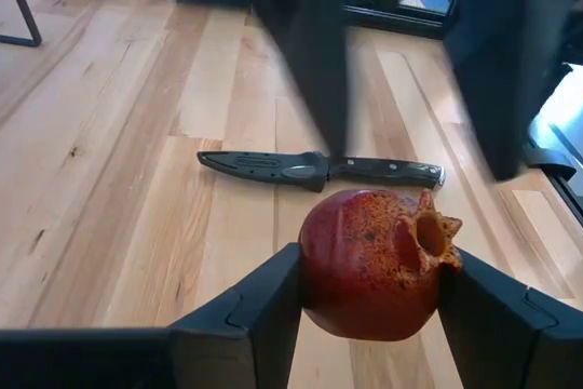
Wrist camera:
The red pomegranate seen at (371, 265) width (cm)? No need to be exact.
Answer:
4
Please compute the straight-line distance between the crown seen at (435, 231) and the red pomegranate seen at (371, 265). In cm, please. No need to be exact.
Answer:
2
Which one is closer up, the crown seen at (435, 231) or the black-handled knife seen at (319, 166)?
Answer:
crown
